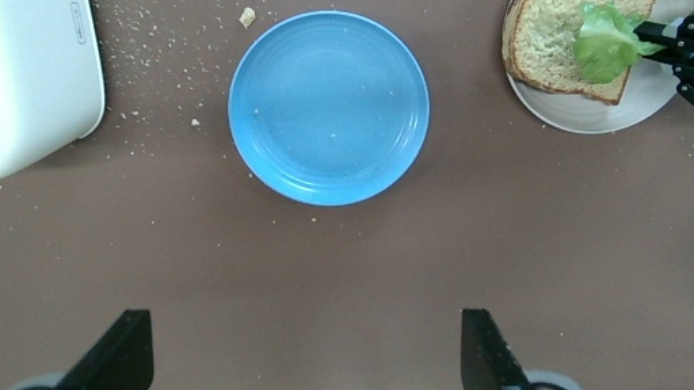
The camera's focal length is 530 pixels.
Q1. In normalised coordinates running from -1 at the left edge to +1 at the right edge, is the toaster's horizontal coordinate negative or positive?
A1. Negative.

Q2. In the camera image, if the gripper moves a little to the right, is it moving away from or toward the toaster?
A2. Away from.

